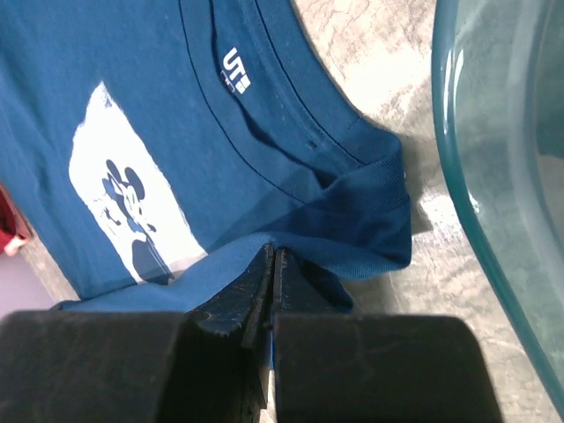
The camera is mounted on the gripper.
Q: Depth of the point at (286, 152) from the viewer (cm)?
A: Roughly 19.3cm.
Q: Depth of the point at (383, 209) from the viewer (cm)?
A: Roughly 16.6cm.
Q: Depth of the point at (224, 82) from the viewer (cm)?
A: Roughly 19.5cm.
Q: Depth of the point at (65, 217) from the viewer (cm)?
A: Roughly 45.3cm.
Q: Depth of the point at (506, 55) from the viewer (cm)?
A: Roughly 12.0cm.
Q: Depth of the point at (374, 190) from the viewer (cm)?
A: Roughly 16.5cm.
